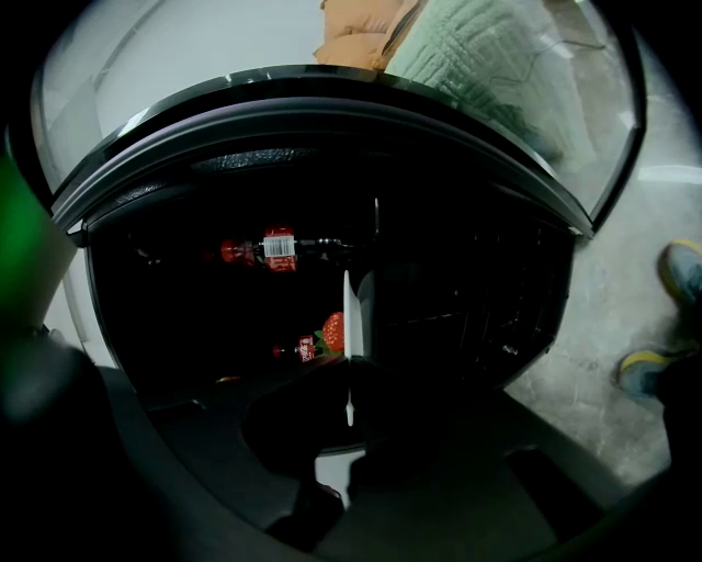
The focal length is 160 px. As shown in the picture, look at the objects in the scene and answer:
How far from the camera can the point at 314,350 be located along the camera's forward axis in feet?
1.019

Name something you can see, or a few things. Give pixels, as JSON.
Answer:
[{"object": "strawberry", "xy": [333, 330]}, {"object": "plate", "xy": [352, 312]}]

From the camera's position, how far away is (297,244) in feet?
0.530

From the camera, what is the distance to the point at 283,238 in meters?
0.155

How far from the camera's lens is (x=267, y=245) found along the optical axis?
0.153 meters

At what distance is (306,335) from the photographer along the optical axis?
33.7 centimetres
